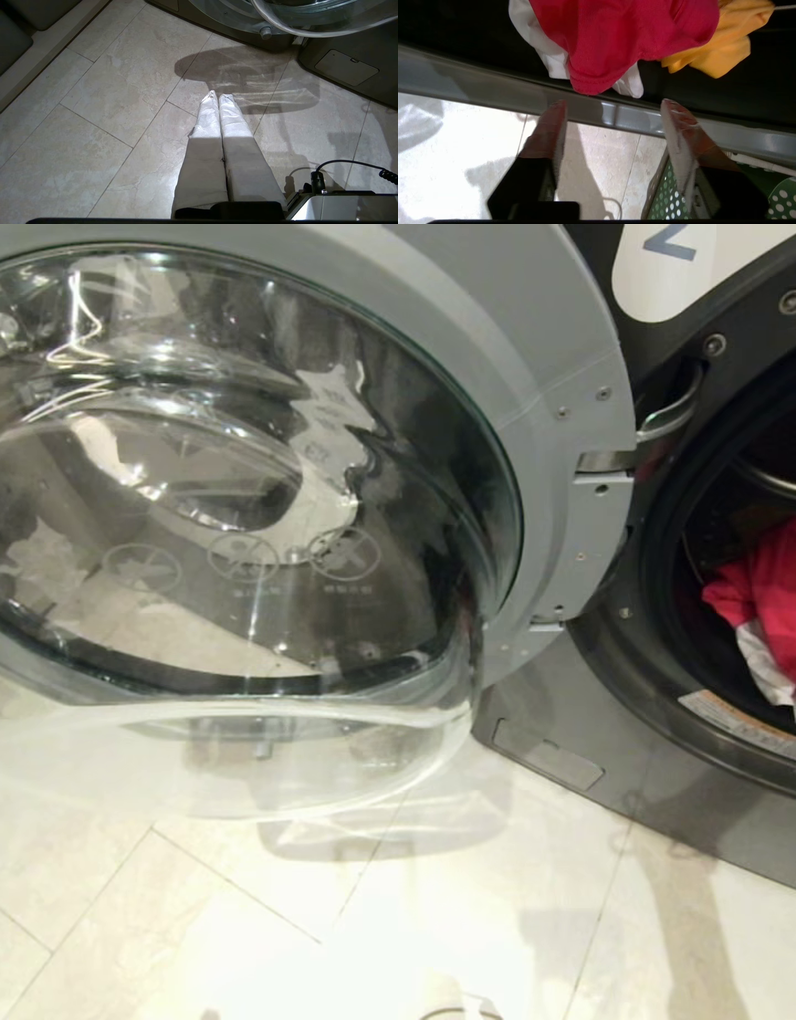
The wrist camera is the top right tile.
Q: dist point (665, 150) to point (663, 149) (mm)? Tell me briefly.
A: About 10 millimetres, straight-line.
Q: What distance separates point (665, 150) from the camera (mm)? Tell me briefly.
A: Roughly 665 millimetres from the viewpoint.
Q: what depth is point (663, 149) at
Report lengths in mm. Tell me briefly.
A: Looks like 660 millimetres.
